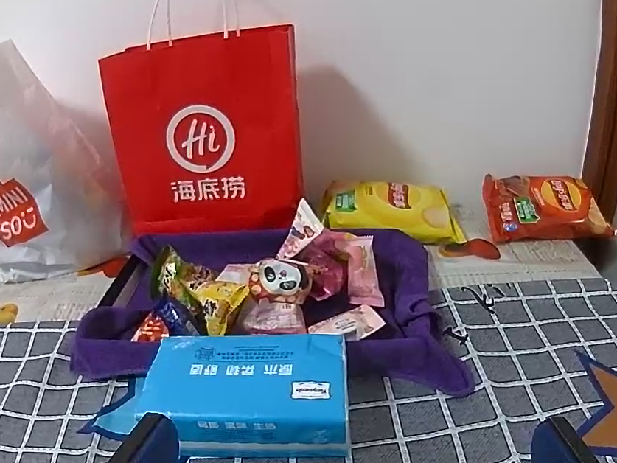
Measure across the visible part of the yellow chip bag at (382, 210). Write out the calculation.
Physical size ≈ 17.1 cm
Endpoints: (322, 205), (452, 216)
Size in the image = sqrt((452 - 322)^2 + (216 - 205)^2) = 130 px
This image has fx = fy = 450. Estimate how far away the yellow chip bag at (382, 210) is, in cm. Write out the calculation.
Distance = focal length * physical size / size in the image = 450 * 17.1 / 130 = 59.2 cm
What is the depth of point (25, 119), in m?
0.396
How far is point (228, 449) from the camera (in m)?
0.318
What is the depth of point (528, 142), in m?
0.652
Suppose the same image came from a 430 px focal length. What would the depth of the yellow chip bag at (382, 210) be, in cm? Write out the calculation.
Distance = focal length * physical size / size in the image = 430 * 17.1 / 130 = 56.6 cm
